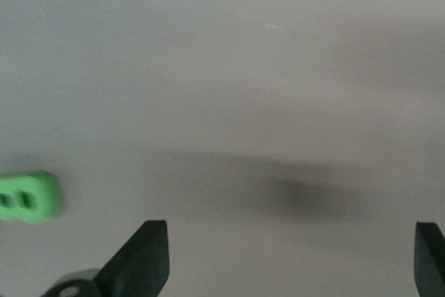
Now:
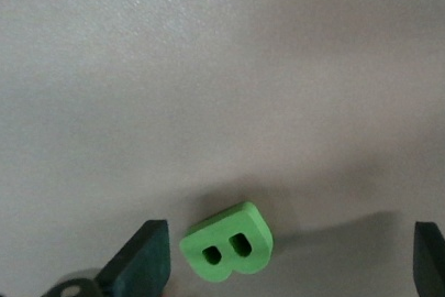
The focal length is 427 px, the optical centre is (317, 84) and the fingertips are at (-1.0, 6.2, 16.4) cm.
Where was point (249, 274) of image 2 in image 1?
[33, 223]
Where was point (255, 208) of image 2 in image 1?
[50, 178]
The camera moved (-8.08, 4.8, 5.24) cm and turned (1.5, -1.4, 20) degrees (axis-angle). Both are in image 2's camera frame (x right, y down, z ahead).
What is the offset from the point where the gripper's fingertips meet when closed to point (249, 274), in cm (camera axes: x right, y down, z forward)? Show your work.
In image 1: (33, 223)
Lens distortion: small
With the camera's turn undone = (33, 223) rotated by (-1.5, 1.4, -20) degrees = (110, 320)
Shift in x = 110 - 249 = -139 px
Pixels from centre = 110 - 317 = -207 px
Depth = (focal length * move right - pixels from centre * move ahead) / shift = (427 * (-8.08) - (-207) * 5.24) / (-139) = (-3450.16 - (-1084.68)) / (-139) = -2365.48 / (-139) = 17.0 cm
Right of the camera = (x - centre x) * depth / focal length = (249 - 317) * 17.0 / 427 = -2.7 cm
Down from the camera = (y - centre y) * depth / focal length = (274 - 84) * 17.0 / 427 = 7.6 cm
Offset = (right, down, depth) - fingertips = (-2.7, 7.6, 17.0) - (-1.0, 6.2, 16.4) = (-1.7, 1.4, 0.6) cm
Between the fingers? maybe
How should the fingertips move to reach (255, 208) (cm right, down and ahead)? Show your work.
In image 1: (50, 178)
Lens distortion: small
With the camera's turn undone = (50, 178) rotated by (-1.5, 1.4, -20) degrees = (111, 272)
Shift in x = 111 - 255 = -144 px
Pixels from centre = 111 - 317 = -206 px
Depth = (focal length * move right - pixels from centre * move ahead) / shift = (427 * (-8.08) - (-206) * 5.24) / (-144) = (-3450.16 - (-1079.44)) / (-144) = -2370.72 / (-144) = 16.5 cm
Right of the camera = (x - centre x) * depth / focal length = (255 - 317) * 16.5 / 427 = -2.4 cm
Down from the camera = (y - centre y) * depth / focal length = (208 - 84) * 16.5 / 427 = 4.8 cm
Offset = (right, down, depth) - fingertips = (-2.4, 4.8, 16.5) - (-1.0, 6.2, 16.4) = (-1.4, -1.4, 0.1) cm
Between the fingers? maybe
